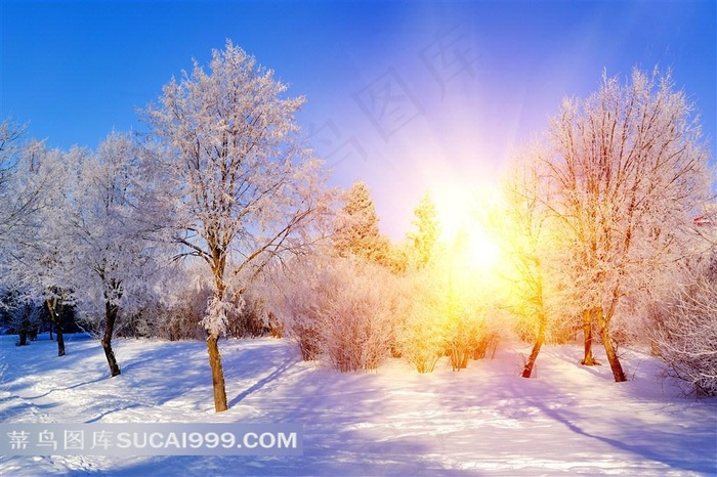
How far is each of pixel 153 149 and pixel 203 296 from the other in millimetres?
17935

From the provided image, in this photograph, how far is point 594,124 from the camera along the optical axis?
1123 cm

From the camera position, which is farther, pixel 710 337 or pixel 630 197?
pixel 630 197

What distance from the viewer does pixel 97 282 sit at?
51.9 ft

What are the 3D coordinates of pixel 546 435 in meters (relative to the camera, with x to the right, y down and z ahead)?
(2.97, 3.12, 7.11)

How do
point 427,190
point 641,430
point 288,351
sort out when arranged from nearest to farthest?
point 641,430 → point 288,351 → point 427,190

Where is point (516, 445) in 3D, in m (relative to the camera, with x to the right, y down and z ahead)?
(2.32, 3.04, 6.59)

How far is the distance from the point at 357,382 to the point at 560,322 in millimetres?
8852

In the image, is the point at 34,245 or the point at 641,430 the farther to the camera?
the point at 34,245

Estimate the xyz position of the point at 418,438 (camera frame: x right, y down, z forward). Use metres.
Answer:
(1.01, 3.38, 7.59)

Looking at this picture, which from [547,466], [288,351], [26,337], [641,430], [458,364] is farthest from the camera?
[26,337]

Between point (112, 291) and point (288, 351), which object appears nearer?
point (112, 291)

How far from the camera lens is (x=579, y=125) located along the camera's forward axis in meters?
11.5

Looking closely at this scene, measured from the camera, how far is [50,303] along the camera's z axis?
73.8ft

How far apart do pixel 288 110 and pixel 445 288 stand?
7470mm

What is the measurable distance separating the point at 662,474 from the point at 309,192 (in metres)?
8.43

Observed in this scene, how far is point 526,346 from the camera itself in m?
18.0

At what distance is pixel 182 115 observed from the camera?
1043 cm

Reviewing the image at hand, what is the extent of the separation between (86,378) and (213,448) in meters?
11.8

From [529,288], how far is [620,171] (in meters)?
4.72

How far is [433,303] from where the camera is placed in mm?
14578

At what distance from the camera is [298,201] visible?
11.0m

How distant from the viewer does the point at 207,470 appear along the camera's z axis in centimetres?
604
